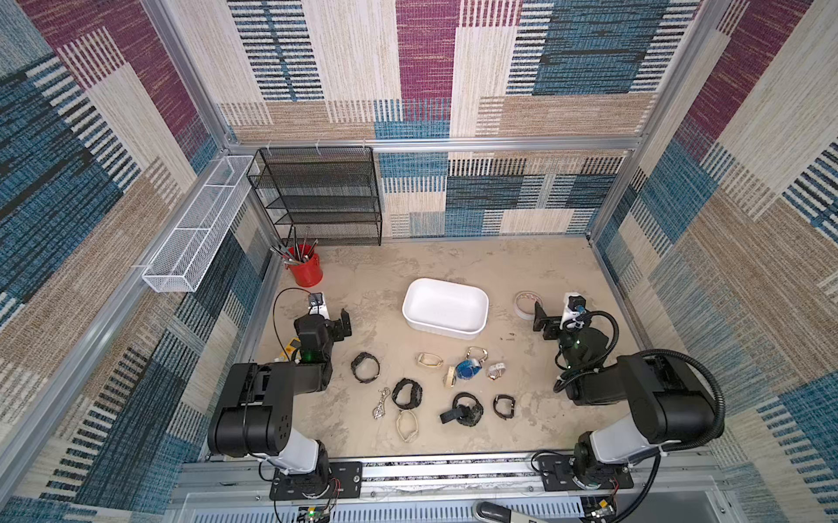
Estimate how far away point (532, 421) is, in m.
0.834
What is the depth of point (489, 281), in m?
1.130
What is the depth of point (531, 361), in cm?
93.9
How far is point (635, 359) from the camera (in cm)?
52.7
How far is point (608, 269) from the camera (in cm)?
119.3
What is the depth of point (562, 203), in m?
1.164
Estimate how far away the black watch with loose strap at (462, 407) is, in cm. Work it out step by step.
Real size ~ 8.1 cm
Edges: (460, 423), (465, 391)
Size in pixels = sqrt((465 - 460)**2 + (423 - 391)**2) = 32 px
Focal length ~ 330 px
Distance = focal length * real size / size in pixels = 330 * 8.1 / 32 = 83.5 cm
